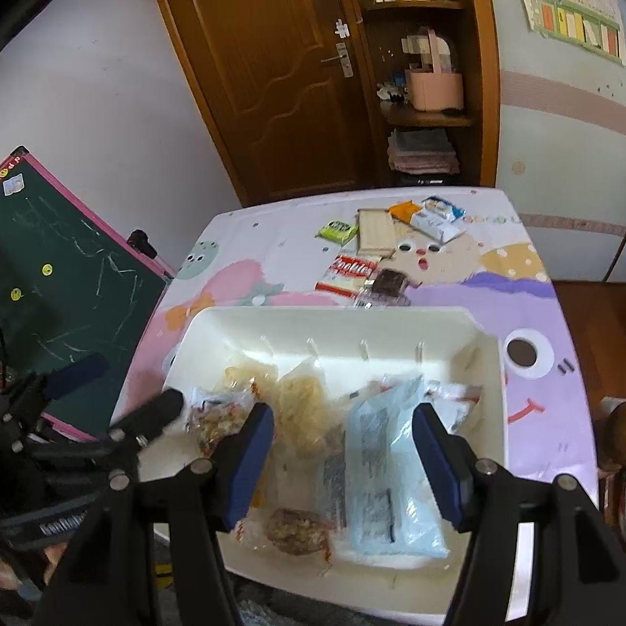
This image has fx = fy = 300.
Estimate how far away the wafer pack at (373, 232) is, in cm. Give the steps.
Real size ≈ 5.3 cm
Edges: (359, 232), (394, 232)
Size in pixels = 394 − 359 = 35 px
Distance = focal length × real size / size in pixels = 300 × 5.3 / 35 = 45.4 cm
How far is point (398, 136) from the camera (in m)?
1.095
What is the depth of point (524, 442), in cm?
23.8
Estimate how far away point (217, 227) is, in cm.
59.4
